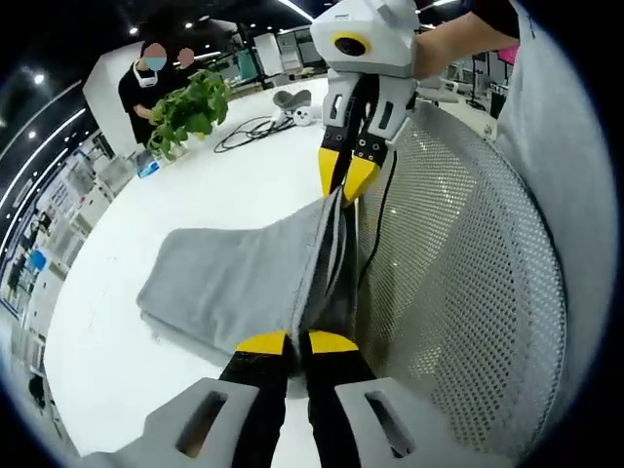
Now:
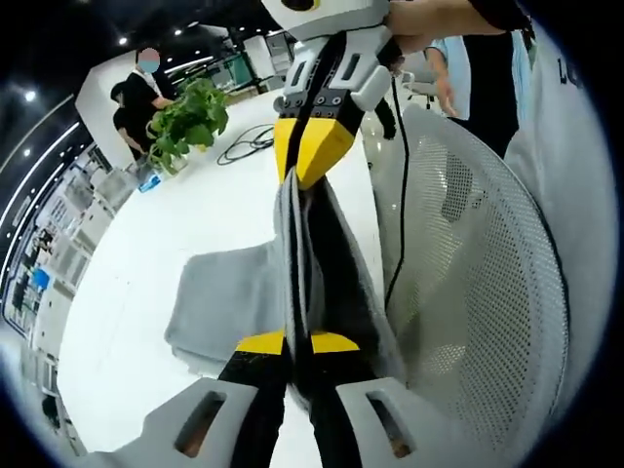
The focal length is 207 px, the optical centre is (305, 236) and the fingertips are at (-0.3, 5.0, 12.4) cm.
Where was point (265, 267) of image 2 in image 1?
[242, 249]
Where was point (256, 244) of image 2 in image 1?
[242, 228]
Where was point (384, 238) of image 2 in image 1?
[363, 230]
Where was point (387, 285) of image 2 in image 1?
[359, 274]
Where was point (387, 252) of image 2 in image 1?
[364, 244]
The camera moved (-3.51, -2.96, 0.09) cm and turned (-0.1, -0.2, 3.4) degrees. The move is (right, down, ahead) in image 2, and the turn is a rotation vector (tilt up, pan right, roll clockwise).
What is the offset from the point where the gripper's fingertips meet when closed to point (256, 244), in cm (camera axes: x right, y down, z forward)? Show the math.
In image 1: (242, 228)
Lens distortion: too large to triangulate
Estimated depth ≈ 34.7 cm
Right of the camera ≈ -8.3 cm
Down from the camera ≈ 1.2 cm
Offset = (right, down, depth) - fingertips = (-8.3, 1.2, 34.7) - (-0.3, 5.0, 12.4) = (-8.0, -3.8, 22.3) cm
Would closing now pinch that exact spot? no
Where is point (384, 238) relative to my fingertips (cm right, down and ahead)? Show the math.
In image 1: (363, 230)
Lens distortion: too large to triangulate
Estimated depth ≈ 30.5 cm
Right of the camera ≈ 12.3 cm
Down from the camera ≈ 0.2 cm
Offset = (right, down, depth) - fingertips = (12.3, 0.2, 30.5) - (-0.3, 5.0, 12.4) = (12.6, -4.8, 18.1) cm
Would closing now pinch that exact spot? no
